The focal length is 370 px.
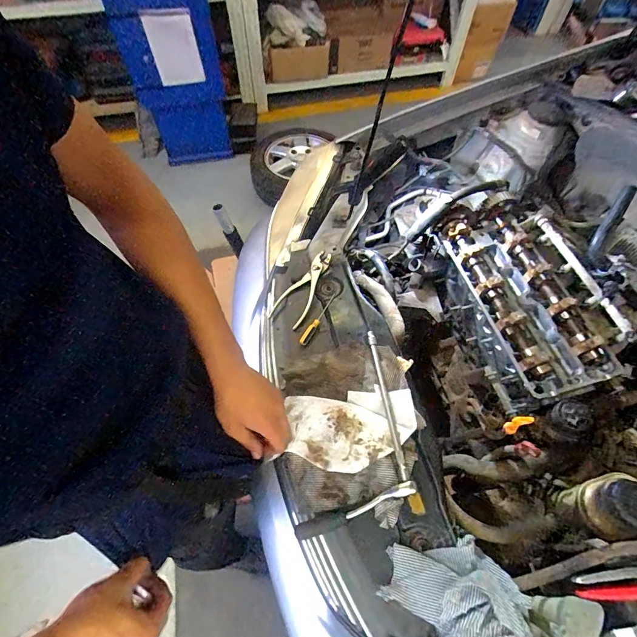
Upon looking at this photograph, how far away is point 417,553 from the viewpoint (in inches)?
21.37

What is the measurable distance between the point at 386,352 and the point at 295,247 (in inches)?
14.57

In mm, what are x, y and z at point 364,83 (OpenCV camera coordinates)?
(279, -1416, 2208)

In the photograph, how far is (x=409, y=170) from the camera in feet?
3.47

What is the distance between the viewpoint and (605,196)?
93.9 centimetres

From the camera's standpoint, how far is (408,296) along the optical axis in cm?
100.9

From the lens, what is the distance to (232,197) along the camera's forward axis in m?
2.22

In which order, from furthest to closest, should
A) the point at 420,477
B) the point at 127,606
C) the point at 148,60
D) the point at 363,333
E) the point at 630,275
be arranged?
the point at 148,60, the point at 630,275, the point at 363,333, the point at 420,477, the point at 127,606

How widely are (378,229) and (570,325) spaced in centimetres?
60.4

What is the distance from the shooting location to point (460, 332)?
3.238ft

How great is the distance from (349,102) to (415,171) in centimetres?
148.9

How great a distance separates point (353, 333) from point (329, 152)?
53.4 cm

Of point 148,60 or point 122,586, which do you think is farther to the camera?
point 148,60

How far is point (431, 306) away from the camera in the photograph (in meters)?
1.01

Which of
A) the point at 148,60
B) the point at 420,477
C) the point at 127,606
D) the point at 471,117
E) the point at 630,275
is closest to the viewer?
the point at 127,606

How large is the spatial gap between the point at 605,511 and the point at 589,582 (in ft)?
0.34

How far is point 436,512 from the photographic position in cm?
56.8

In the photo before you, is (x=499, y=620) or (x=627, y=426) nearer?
(x=499, y=620)

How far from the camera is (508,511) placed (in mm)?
803

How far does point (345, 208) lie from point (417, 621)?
2.576ft

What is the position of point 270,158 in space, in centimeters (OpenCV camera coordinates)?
(-27.5, -92.4, 212.0)

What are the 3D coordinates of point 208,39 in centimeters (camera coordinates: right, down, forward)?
(-56.7, -143.5, 188.7)

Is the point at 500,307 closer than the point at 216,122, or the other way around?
the point at 500,307
